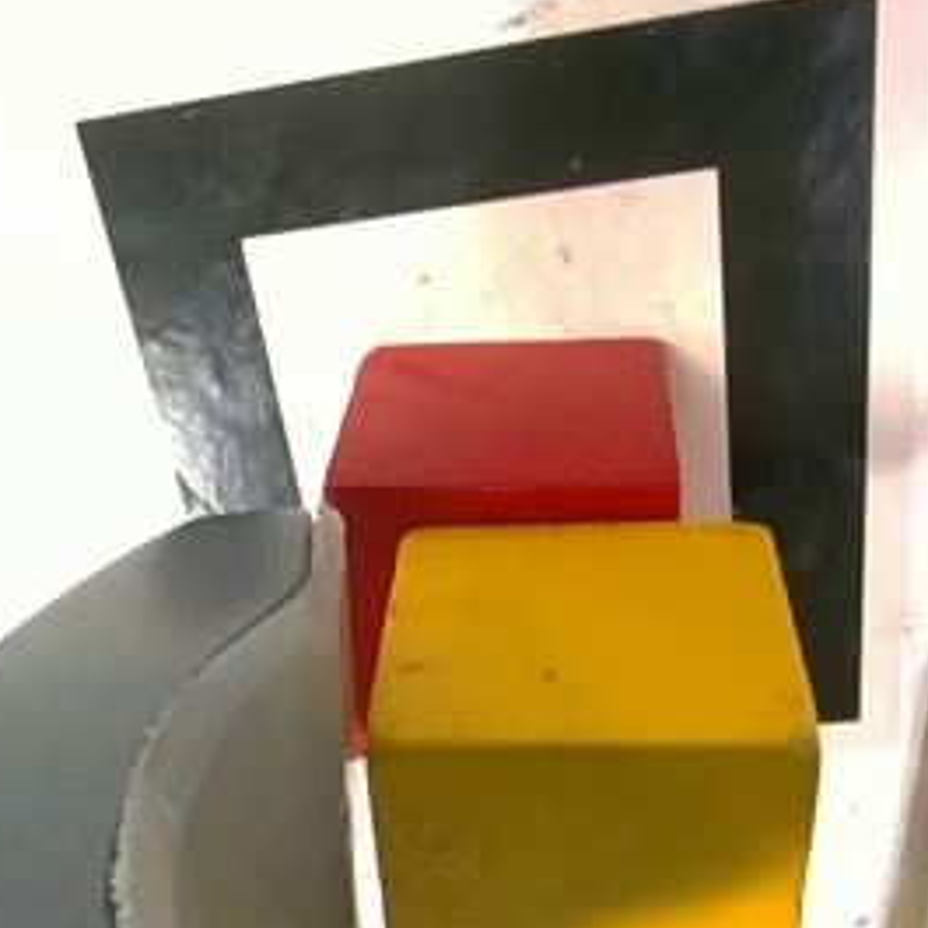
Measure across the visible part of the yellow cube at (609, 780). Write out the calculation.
Physical size: about 3.7 cm
Endpoints: (369, 780), (817, 780)
Size in the image = 817 - 369 = 448 px
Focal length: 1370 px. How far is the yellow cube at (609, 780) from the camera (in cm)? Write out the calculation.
Distance = focal length * physical size / size in the image = 1370 * 3.7 / 448 = 11.3 cm
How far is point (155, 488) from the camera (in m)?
0.204
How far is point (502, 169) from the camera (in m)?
0.170
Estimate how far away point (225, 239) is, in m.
0.181
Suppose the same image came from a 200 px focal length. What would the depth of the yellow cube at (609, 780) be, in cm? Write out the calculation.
Distance = focal length * physical size / size in the image = 200 * 3.7 / 448 = 1.7 cm
